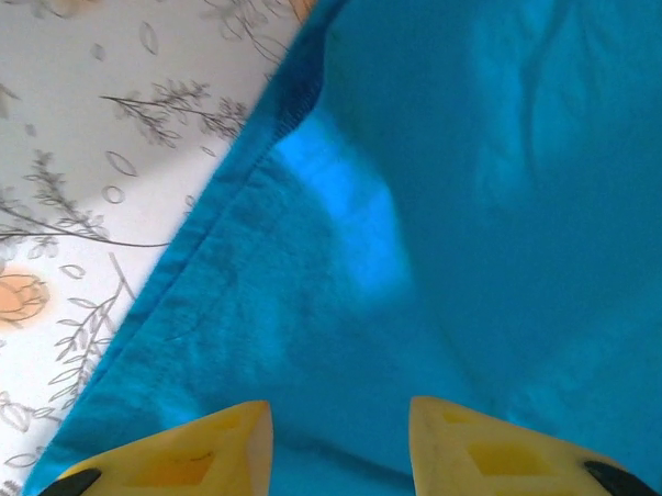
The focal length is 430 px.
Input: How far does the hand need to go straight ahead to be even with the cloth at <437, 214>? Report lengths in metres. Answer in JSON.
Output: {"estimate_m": 0.146}
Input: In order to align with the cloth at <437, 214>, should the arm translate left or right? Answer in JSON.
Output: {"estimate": "right"}
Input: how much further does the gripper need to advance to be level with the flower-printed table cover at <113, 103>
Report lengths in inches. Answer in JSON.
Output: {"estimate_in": 3.4}
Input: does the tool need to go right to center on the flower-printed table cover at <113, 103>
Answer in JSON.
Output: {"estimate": false}
